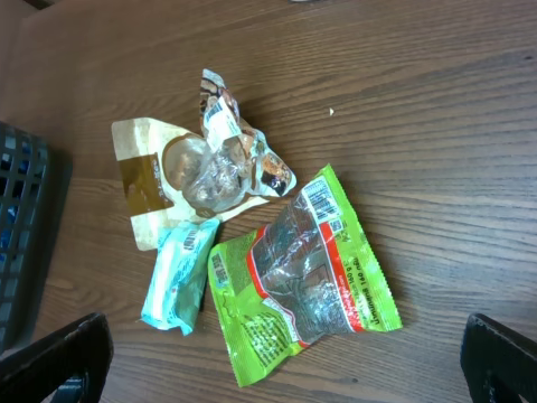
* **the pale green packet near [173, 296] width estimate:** 6 centimeters
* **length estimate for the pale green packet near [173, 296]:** 12 centimeters
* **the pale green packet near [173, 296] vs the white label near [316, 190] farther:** the pale green packet
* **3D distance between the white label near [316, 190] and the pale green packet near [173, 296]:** 19 centimeters
